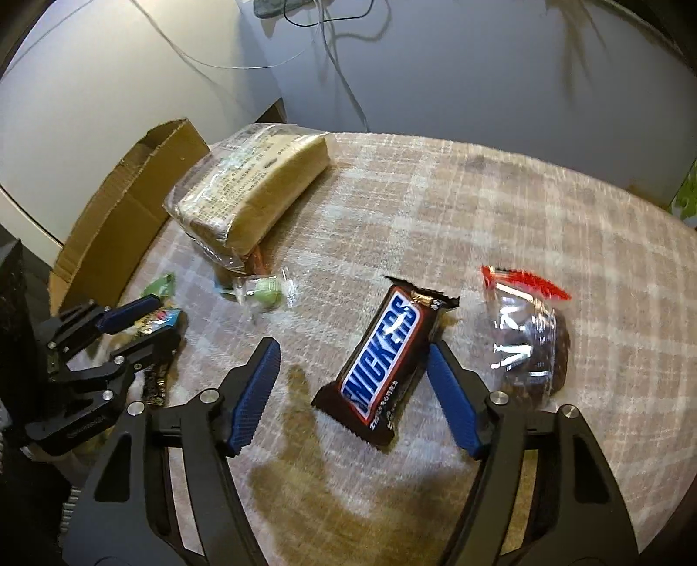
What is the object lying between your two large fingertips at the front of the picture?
It is a Snickers bar in its wrapper.
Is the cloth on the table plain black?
No, it's a beige and white check.
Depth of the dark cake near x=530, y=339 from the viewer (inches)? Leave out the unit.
3.5
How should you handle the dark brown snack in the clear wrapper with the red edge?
Grip it gently to avoid squashing it.
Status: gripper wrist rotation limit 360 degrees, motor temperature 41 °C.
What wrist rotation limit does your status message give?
The wrist rotation limit is 360 degrees.
